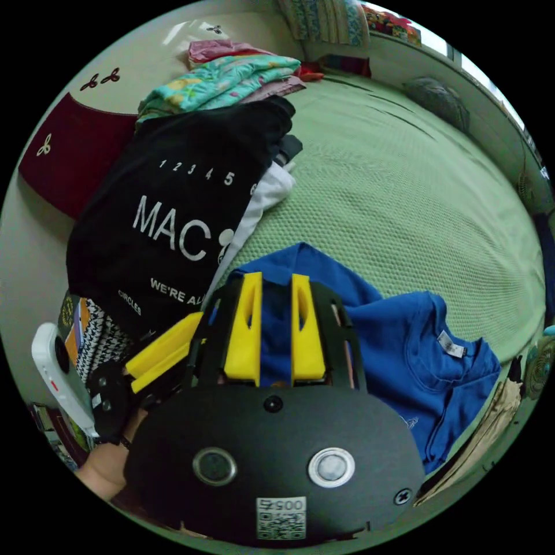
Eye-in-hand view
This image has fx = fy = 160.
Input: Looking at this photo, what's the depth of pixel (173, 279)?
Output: The camera is 15.6 cm from pixel (173, 279).
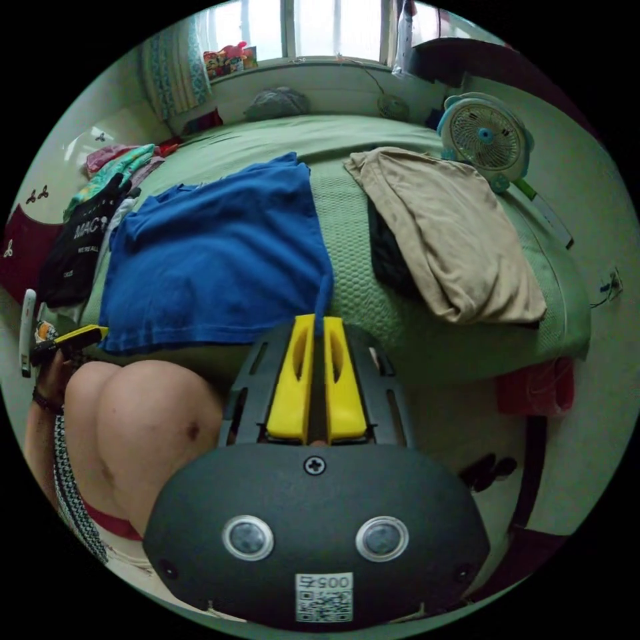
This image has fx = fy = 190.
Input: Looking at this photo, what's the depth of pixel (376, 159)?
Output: The camera is 23.5 cm from pixel (376, 159).
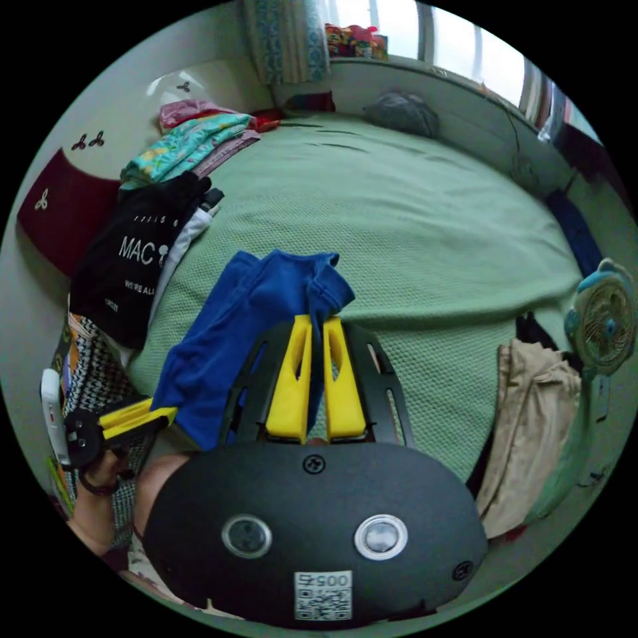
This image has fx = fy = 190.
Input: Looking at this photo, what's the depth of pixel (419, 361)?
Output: The camera is 23.6 cm from pixel (419, 361).
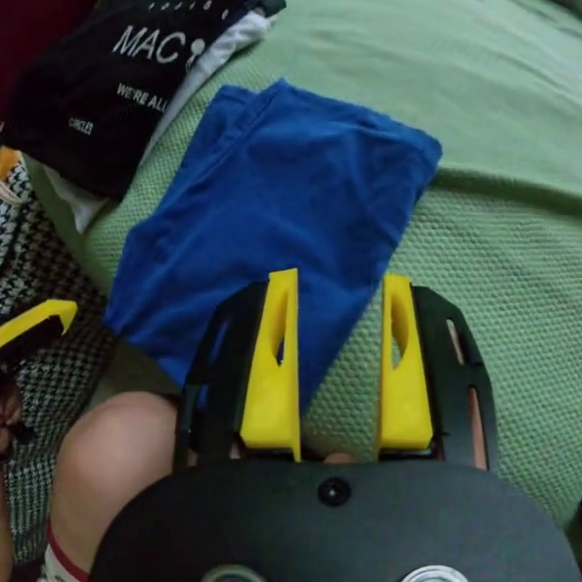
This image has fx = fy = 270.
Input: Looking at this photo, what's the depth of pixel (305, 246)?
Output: The camera is 22.7 cm from pixel (305, 246).
